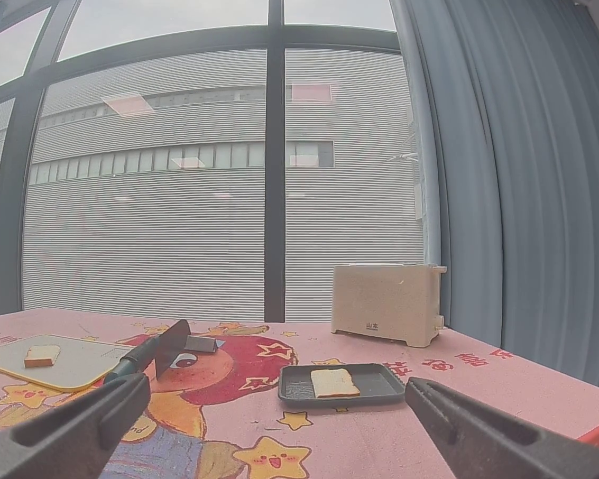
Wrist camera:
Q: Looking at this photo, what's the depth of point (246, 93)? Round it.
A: 111 centimeters.
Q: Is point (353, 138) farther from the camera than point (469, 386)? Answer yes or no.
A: Yes.
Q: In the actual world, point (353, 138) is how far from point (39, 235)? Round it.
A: 164 centimeters.
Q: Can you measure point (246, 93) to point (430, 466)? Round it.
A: 129 centimeters.
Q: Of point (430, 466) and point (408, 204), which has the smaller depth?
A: Point (430, 466).
